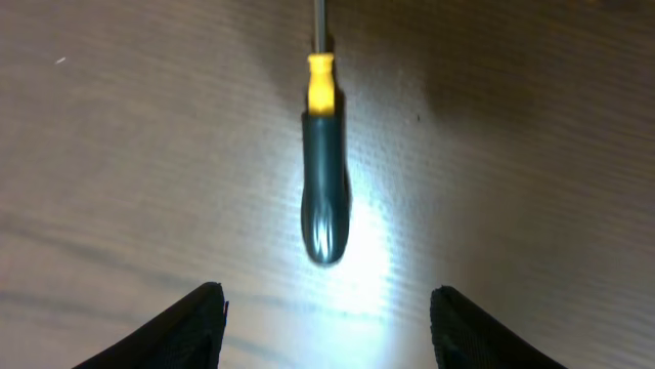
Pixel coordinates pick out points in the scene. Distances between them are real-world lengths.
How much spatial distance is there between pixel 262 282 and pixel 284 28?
13.8cm

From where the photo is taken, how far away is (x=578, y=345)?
0.636 feet

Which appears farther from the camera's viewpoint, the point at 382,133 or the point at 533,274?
the point at 533,274

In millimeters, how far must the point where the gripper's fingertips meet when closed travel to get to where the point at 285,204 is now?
85

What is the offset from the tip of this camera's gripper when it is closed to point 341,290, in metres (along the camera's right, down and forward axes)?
(0.008, 0.028, 0.098)

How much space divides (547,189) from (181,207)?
0.187 m

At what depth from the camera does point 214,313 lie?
0.286ft

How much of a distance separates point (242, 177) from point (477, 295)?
0.145 meters

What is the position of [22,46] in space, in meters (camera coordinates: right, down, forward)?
(-0.143, -0.064, 0.154)

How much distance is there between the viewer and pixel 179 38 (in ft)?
0.478

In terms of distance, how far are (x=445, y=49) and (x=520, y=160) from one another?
2.46 inches

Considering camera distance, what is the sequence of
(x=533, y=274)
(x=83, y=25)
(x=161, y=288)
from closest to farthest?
(x=83, y=25) → (x=533, y=274) → (x=161, y=288)

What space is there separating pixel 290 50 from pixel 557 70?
11.3 cm

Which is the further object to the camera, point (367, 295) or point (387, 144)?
point (367, 295)

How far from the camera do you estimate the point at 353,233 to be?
0.177 metres

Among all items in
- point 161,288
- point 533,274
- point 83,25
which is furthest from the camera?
point 161,288

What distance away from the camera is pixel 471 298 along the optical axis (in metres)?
0.188

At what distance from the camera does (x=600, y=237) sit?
16.5 cm

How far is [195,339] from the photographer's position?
2.99 inches

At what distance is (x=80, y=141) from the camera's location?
171mm

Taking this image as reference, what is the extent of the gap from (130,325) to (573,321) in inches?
10.85

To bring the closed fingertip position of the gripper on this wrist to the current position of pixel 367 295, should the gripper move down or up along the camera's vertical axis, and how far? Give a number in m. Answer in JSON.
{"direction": "down", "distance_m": 0.031}

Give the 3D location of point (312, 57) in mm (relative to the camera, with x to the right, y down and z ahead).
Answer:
(-7, -52, 137)

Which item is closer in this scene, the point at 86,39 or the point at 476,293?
the point at 86,39

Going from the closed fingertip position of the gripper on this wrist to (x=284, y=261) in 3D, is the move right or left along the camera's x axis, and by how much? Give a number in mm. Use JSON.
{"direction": "left", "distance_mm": 25}

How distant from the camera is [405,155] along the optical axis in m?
0.158

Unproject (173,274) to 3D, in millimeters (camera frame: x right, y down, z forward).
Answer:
(-95, 54, 200)
